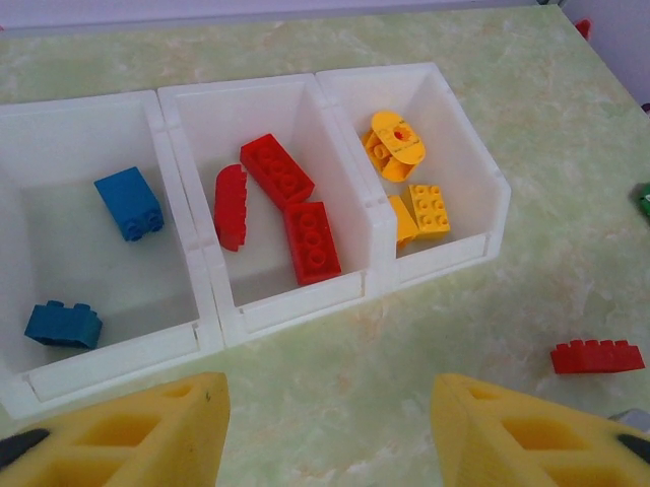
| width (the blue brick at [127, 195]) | 31mm |
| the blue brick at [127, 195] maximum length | 47mm |
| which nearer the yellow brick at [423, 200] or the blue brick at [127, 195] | the blue brick |
